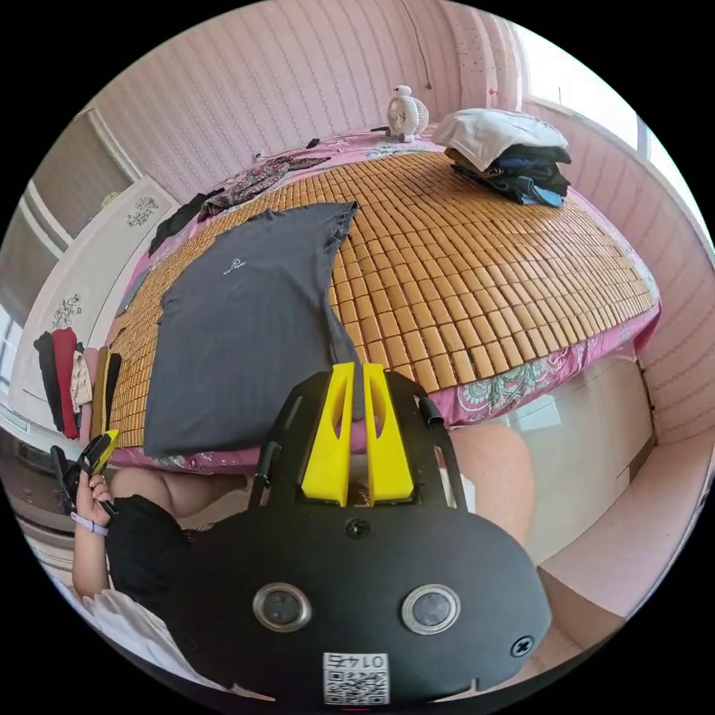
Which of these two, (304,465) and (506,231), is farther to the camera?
(506,231)

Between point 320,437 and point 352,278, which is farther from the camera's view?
point 352,278

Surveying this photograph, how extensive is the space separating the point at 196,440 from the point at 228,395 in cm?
8.2

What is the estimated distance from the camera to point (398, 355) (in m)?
0.20

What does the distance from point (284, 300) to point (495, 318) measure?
256mm

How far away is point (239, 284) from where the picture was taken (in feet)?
0.97

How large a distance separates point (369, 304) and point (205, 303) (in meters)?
0.30

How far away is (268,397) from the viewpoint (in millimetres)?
211

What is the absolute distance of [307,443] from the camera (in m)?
0.07

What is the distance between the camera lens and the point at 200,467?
9.05 inches

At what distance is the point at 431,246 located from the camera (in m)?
0.25

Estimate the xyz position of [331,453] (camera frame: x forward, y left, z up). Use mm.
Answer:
(68, 9, -31)

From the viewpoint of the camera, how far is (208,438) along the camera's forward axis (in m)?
0.21

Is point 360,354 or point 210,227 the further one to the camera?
point 210,227

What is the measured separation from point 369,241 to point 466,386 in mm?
234

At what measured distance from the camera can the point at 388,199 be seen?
0.32m

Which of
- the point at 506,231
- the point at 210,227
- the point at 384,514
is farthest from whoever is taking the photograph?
the point at 210,227

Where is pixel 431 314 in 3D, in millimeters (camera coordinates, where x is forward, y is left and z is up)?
(211, -78, 54)

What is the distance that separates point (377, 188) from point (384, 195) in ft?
0.15

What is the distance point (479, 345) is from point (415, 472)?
17.4cm

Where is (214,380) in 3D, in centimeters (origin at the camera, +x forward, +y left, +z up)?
(23.2, 18.6, -2.0)

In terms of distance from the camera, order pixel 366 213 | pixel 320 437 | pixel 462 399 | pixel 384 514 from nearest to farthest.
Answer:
pixel 384 514 < pixel 320 437 < pixel 462 399 < pixel 366 213

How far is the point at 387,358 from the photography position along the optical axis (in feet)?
0.66
